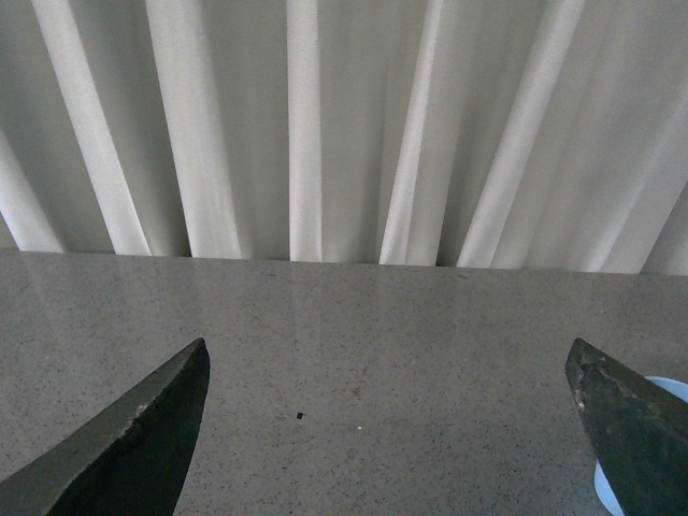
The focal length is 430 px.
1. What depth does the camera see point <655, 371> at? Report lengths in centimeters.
roughly 47.7 centimeters
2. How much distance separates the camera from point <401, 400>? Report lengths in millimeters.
roughly 434 millimeters
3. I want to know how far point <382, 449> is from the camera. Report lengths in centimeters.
roughly 38.6 centimeters
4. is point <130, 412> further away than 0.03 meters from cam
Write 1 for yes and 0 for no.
1
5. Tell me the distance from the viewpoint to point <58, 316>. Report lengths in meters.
roughly 0.540 meters
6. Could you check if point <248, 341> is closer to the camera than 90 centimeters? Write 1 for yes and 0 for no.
1
